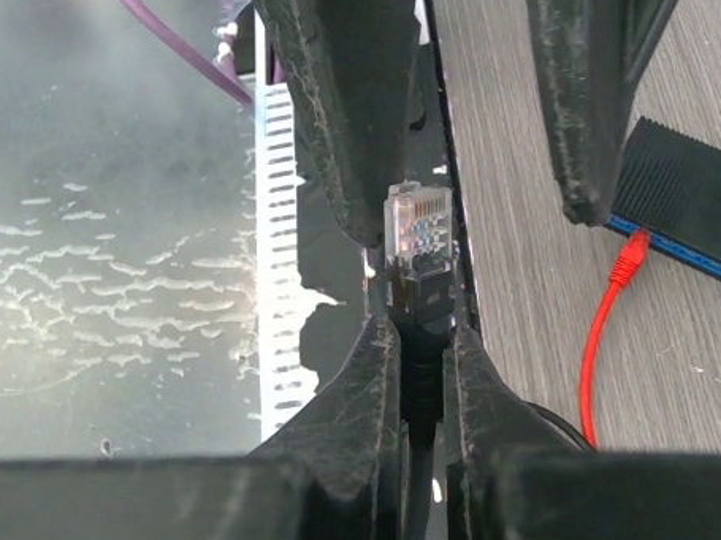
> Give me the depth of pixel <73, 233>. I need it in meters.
0.48
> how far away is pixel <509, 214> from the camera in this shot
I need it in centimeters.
42
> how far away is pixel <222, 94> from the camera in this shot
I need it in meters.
0.50
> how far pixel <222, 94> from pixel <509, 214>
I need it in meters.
0.23
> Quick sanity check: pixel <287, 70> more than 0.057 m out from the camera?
Yep
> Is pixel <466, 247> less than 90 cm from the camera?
Yep
